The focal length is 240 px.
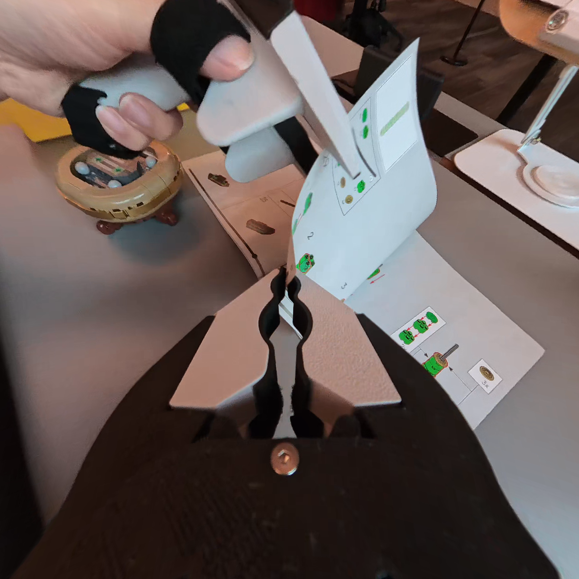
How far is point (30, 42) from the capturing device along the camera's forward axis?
0.103m

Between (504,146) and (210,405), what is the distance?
0.507 metres

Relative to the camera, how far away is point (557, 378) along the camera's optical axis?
0.203 metres

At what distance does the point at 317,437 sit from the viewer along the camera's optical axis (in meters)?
0.172

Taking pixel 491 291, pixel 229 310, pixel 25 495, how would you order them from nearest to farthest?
pixel 229 310 < pixel 25 495 < pixel 491 291

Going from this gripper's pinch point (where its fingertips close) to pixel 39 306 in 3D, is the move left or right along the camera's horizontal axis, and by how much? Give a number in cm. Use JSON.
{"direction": "left", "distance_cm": 20.7}

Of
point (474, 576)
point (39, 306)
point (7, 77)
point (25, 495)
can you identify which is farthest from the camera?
point (39, 306)

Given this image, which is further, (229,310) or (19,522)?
(19,522)

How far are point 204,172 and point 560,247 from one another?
1.375 ft

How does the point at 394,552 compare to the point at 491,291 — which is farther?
the point at 491,291

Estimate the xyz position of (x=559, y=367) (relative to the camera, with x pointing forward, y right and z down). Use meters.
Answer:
(0.207, 0.230, 0.067)

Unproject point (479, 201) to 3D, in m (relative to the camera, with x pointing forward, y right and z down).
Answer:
(0.301, 0.236, -0.109)

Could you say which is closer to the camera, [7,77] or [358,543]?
[358,543]

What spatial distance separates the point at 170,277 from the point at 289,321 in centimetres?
11.8

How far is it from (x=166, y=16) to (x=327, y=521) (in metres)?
0.166

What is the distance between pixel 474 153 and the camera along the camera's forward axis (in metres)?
0.344

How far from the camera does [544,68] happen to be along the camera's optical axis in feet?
3.906

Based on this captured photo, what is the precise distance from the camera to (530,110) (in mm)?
1924

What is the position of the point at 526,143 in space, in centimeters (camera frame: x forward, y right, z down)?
(33.9, 33.1, -20.3)

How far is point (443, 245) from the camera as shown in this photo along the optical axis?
10.37 inches

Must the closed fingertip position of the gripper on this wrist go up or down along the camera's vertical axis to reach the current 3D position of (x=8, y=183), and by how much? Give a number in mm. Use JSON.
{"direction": "up", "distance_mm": 103}

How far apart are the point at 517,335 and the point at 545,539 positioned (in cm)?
14.1

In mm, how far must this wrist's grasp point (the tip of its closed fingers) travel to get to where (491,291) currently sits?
219

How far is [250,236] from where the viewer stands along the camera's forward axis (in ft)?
0.812

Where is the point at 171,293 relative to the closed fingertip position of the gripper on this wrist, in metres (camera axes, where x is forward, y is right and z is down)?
(0.064, -0.104, 0.017)

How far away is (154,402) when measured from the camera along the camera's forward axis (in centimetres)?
6.5

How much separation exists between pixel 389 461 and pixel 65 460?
21.0 cm
